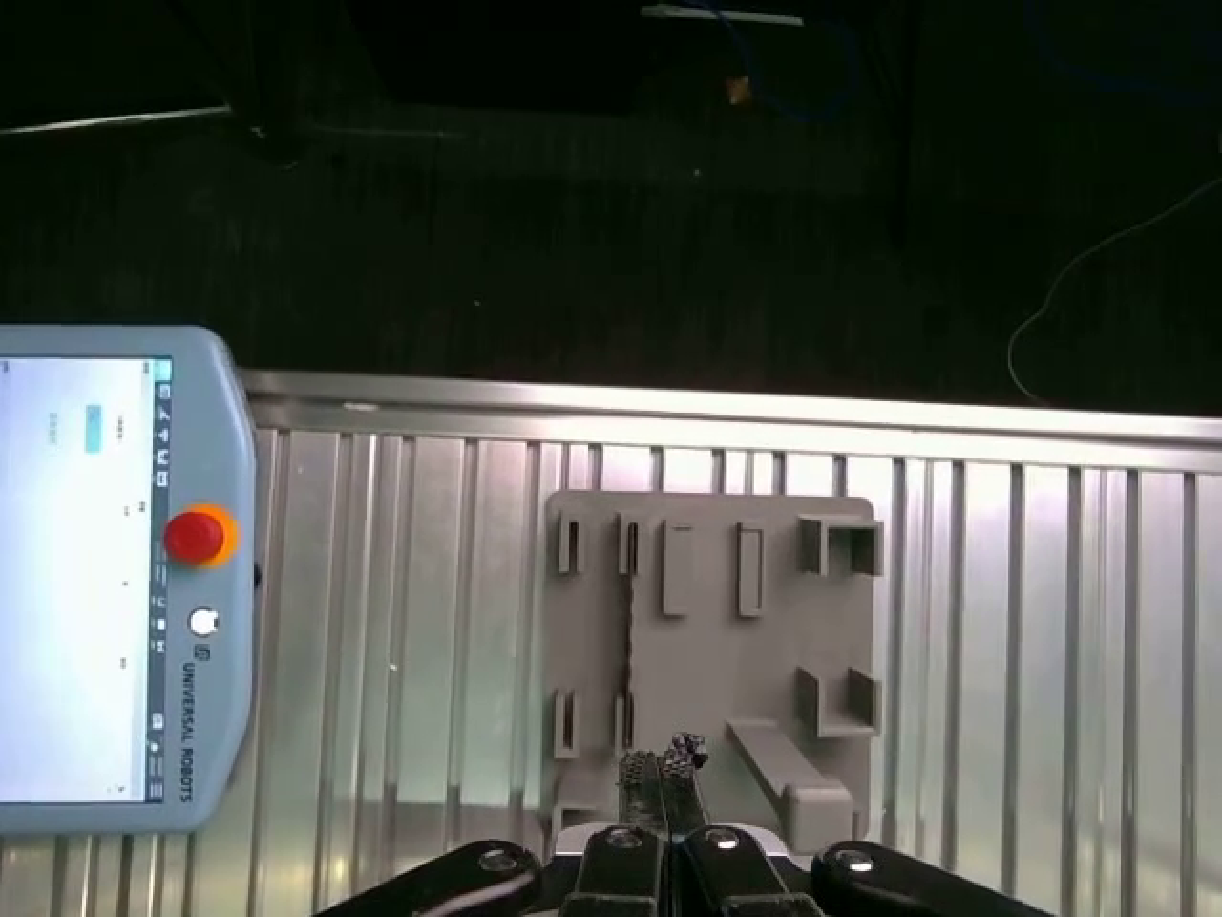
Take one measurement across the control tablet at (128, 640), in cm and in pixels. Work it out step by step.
True size ≈ 29.3 cm
Opposite edges: (128, 325), (128, 831)
Size in the image = 831 - 325 = 506 px
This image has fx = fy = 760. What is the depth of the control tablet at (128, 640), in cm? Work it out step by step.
Depth = focal length × true size / size in the image = 760 × 29.3 / 506 = 44.0 cm
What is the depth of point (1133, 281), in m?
1.38
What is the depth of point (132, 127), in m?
1.21
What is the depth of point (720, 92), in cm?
136.6
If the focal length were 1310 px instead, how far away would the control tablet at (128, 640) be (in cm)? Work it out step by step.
Depth = focal length × true size / size in the image = 1310 × 29.3 / 506 = 75.9 cm
